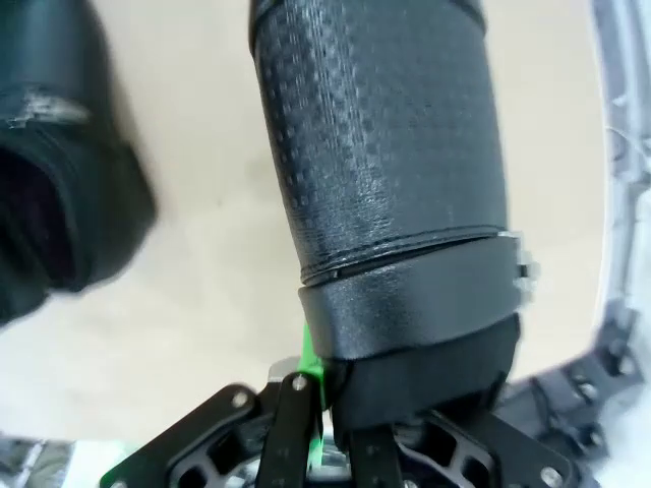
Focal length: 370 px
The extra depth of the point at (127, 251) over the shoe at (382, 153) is 13 centimeters.
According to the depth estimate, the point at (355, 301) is 8 centimeters from the camera.
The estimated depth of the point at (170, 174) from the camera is 24 centimeters.
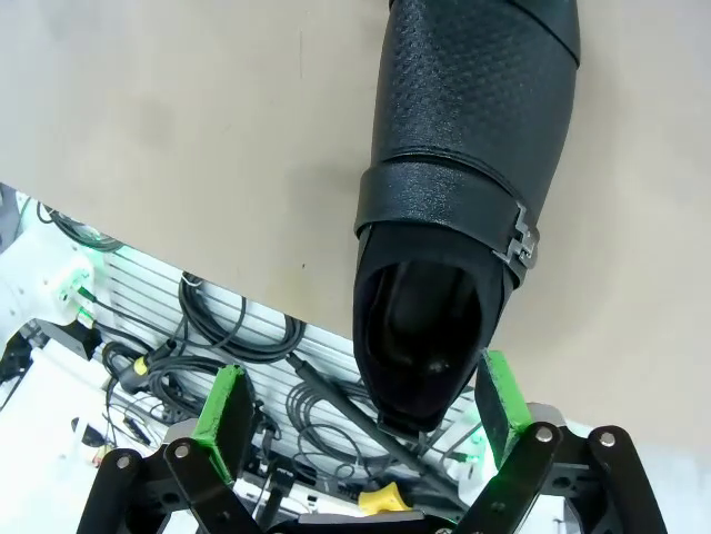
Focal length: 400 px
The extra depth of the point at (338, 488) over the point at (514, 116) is 60 centimeters.
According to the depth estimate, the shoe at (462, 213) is 13 centimeters from the camera.
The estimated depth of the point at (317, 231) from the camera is 26 centimeters.
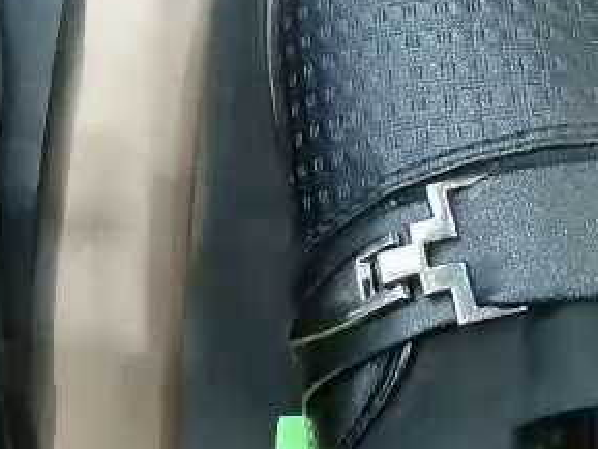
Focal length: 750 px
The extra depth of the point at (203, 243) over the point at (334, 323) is 11 centimeters.
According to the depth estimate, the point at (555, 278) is 10 centimeters from the camera.
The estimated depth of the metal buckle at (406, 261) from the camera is 11 centimeters.
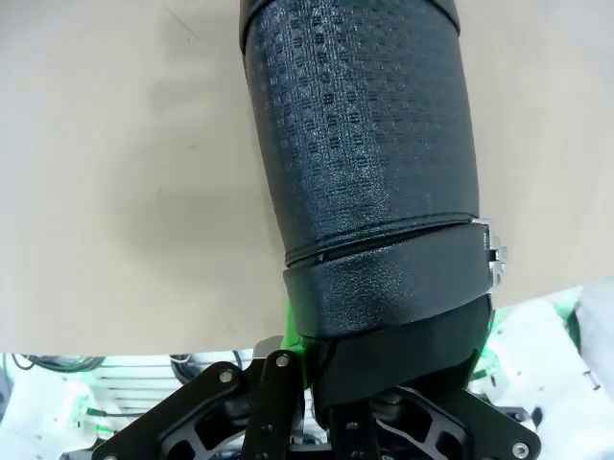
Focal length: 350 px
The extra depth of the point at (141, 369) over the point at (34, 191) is 29 centimeters.
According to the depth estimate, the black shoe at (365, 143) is 8 centimeters from the camera.
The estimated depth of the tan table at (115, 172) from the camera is 17 centimeters.
